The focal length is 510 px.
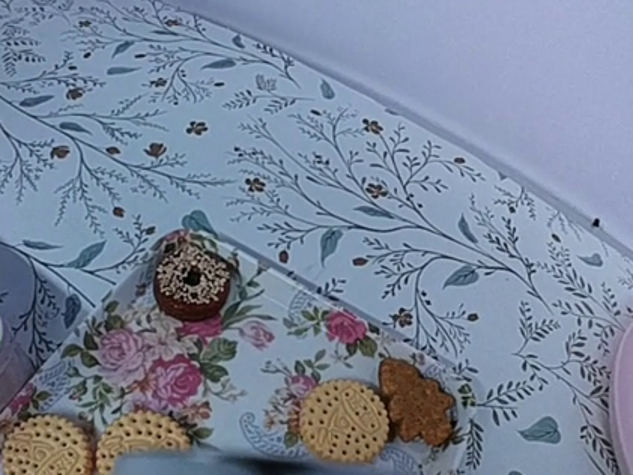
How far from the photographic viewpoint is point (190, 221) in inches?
12.98

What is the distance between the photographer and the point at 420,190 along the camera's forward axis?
15.36 inches

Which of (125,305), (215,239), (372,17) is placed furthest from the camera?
(372,17)

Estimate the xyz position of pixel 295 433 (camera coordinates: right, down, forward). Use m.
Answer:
(-0.010, 0.102, 0.254)

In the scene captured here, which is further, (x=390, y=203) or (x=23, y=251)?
(x=390, y=203)

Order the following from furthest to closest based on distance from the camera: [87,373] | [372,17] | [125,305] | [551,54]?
[372,17] > [551,54] > [125,305] > [87,373]

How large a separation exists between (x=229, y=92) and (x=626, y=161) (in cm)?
34.7

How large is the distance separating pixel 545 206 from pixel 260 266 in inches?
10.17

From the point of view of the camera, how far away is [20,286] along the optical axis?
10.83 inches

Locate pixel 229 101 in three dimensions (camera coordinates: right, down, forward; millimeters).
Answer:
(-71, -114, 415)

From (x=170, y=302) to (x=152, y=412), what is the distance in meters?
0.063

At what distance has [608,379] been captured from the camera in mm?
317

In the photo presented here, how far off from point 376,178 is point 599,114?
200mm

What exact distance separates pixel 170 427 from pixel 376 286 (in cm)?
15.7

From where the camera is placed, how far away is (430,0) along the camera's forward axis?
0.395 meters

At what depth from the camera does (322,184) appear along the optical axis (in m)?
0.374

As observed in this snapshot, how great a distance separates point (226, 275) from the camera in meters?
0.286

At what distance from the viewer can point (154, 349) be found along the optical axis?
26.8 cm

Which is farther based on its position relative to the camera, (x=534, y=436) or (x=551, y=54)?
(x=551, y=54)

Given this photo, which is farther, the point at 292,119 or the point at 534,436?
the point at 292,119

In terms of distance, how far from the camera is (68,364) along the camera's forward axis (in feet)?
0.804

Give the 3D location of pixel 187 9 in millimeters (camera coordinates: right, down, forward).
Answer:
(-140, -259, 528)

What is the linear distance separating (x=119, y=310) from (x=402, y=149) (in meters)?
0.258
